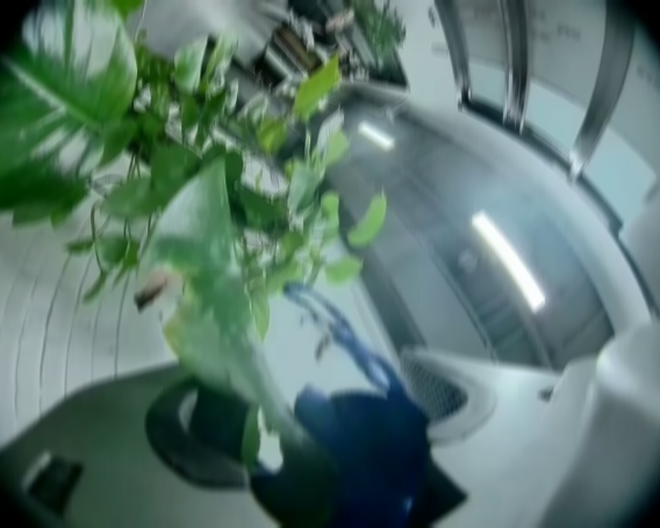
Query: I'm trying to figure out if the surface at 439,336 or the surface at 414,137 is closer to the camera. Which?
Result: The surface at 439,336.
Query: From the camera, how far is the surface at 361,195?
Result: 2.83 meters.
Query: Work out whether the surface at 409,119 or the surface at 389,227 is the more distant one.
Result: The surface at 409,119.
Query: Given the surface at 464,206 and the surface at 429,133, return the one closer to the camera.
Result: The surface at 464,206.
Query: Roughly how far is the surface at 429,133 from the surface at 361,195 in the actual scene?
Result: 2.16 meters.
